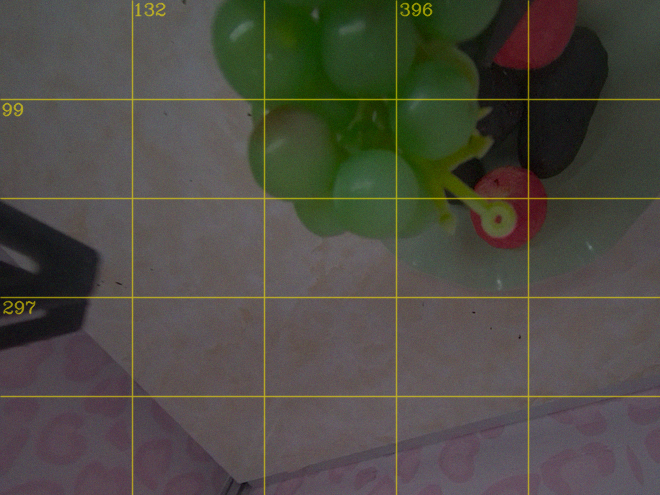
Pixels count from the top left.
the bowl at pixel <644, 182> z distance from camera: 22 cm.
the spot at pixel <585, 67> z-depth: 21 cm.
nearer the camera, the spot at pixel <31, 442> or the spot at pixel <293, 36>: The spot at pixel <293, 36>.
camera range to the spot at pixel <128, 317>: 53 cm.
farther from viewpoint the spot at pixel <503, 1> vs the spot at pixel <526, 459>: The spot at pixel <526, 459>.
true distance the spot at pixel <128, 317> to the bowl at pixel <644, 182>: 57 cm.
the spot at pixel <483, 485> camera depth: 41 cm.
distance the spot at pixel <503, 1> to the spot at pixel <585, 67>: 20 cm.
